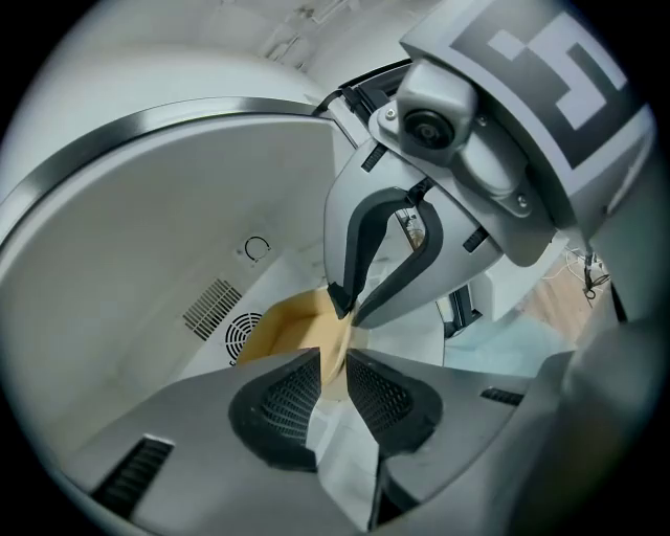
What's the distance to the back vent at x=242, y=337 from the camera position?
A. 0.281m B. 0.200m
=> B
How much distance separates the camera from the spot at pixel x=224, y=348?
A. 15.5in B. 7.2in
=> B
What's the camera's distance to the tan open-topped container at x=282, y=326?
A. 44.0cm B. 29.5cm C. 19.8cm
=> C
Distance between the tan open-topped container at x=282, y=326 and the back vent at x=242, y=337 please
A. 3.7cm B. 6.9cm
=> B
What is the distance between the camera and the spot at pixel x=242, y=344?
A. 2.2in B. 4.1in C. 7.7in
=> C
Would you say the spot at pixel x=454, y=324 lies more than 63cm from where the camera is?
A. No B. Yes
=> A
